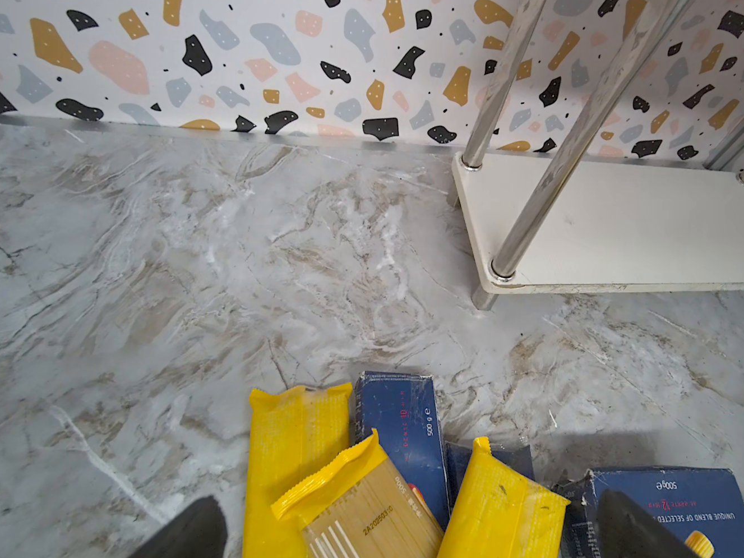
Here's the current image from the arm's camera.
[request] tcp to the wide rigatoni box near (696,508) along the approach axis, how far
[reply] 13.9 centimetres
[request] how far is the slim blue box near (403,429) in front of gripper along the direction its pointing
[reply] 18.6 centimetres
[request] Is the target, the wide rigatoni box near (696,508), left or right of where the fingers are?
[reply] right
